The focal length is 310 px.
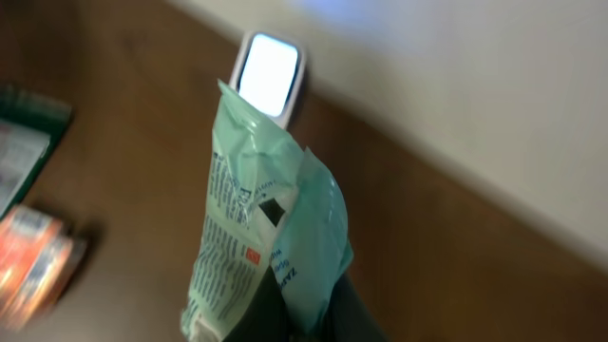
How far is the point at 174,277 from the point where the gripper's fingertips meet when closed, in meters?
0.344

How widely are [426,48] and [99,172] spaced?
17.09 inches

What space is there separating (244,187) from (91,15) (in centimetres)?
48.4

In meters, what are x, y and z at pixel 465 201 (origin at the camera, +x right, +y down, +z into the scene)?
(0.295, 0.058, 0.549)

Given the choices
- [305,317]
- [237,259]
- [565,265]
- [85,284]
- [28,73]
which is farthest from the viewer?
[565,265]

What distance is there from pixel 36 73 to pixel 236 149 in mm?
441

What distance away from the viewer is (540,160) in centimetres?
45.5

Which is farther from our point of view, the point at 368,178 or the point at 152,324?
the point at 368,178

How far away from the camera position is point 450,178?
552mm

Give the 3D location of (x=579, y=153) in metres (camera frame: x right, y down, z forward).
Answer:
(0.377, -0.022, 0.414)

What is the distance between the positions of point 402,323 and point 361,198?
19.5 cm

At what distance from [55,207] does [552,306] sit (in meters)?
0.794

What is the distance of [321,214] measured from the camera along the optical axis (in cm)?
8.5

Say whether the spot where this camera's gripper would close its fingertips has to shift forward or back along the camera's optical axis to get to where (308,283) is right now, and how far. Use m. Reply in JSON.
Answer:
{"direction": "back", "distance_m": 0.021}

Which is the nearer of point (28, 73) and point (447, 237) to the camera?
point (28, 73)

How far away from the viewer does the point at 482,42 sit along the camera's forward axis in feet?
1.108

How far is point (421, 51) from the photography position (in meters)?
0.379

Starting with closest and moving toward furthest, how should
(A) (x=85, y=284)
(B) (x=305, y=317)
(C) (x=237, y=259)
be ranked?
(B) (x=305, y=317)
(C) (x=237, y=259)
(A) (x=85, y=284)

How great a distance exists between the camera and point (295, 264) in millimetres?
75

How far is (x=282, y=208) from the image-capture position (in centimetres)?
8.6

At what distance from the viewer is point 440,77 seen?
40.0 cm

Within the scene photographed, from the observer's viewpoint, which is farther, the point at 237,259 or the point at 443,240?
the point at 443,240

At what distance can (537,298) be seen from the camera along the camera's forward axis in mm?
544

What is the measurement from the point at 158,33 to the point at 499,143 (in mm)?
536

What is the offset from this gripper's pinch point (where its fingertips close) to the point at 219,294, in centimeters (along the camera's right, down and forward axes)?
(-3.0, 1.1, 1.8)

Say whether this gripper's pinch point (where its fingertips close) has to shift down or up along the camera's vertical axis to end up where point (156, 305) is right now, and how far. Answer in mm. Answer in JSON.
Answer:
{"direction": "down", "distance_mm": 129}

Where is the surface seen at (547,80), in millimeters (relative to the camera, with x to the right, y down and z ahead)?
(277, -101, 343)
